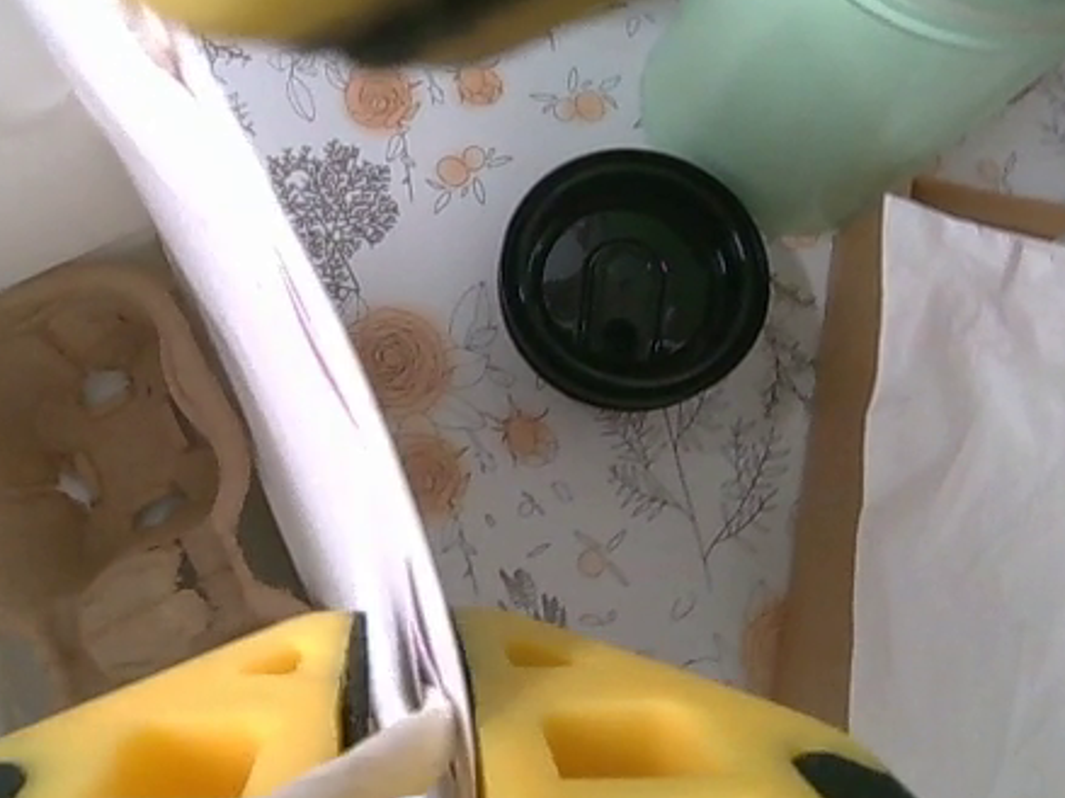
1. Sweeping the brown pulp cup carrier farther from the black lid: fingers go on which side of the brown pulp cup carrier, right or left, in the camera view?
Right
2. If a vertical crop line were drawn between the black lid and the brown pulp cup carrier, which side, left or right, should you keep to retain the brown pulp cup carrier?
Left
